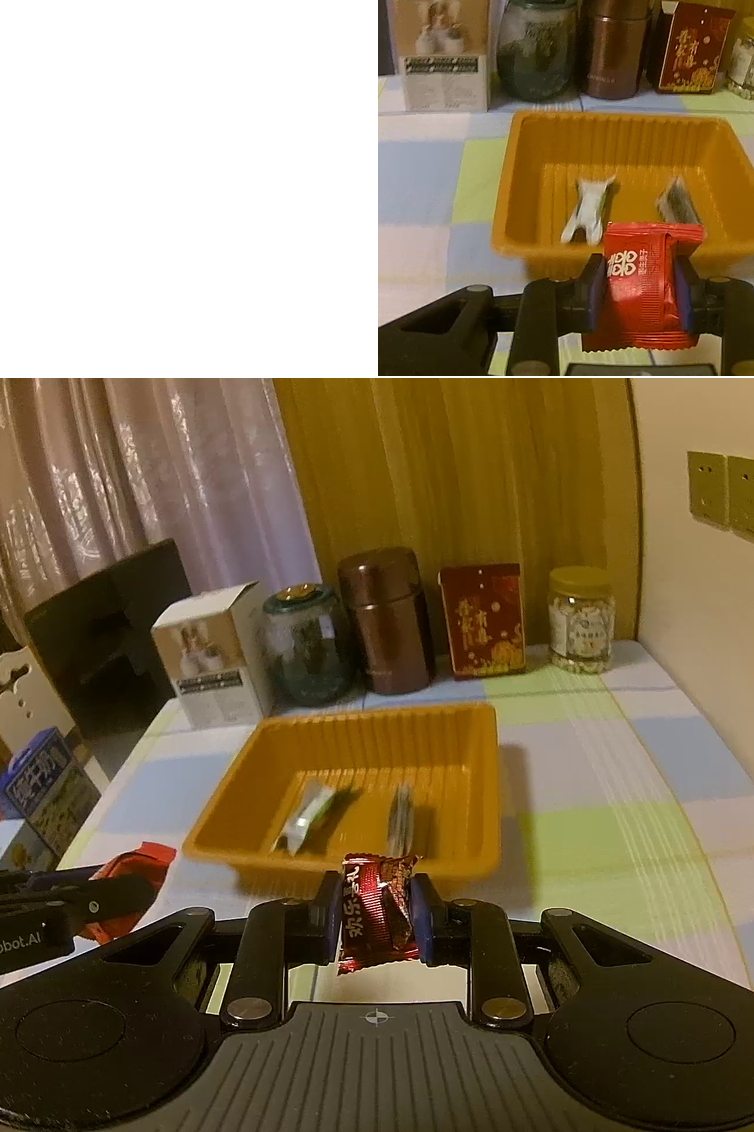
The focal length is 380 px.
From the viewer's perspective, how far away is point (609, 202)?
0.433 meters

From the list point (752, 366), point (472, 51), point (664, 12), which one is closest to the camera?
point (752, 366)

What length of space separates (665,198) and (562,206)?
4.59 inches

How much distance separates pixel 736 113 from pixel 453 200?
1.564 ft

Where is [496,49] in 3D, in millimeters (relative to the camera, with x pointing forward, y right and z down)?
(546, -113, -209)

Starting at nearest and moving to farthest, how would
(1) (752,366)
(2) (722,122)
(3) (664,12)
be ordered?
(1) (752,366) < (2) (722,122) < (3) (664,12)

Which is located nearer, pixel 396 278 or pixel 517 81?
pixel 396 278

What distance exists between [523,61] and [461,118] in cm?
12.3

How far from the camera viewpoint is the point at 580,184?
42.6cm

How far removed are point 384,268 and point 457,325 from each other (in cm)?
31.8

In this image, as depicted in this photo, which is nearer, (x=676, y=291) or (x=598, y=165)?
(x=676, y=291)

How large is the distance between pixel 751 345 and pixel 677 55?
1.887 ft

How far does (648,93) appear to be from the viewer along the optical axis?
0.621 meters

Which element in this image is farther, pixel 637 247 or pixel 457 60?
pixel 457 60

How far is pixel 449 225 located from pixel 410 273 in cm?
7.1

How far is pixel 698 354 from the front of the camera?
0.296 metres

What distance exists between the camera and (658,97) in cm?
61.2

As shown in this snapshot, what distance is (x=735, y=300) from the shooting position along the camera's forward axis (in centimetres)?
8.6

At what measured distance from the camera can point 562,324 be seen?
0.100m

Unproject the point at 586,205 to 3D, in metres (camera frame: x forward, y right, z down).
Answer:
(0.397, 0.021, 0.018)

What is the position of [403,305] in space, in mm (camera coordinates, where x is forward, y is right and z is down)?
(323, -159, 110)

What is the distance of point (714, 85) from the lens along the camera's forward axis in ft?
2.150

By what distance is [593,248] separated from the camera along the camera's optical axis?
0.306 meters
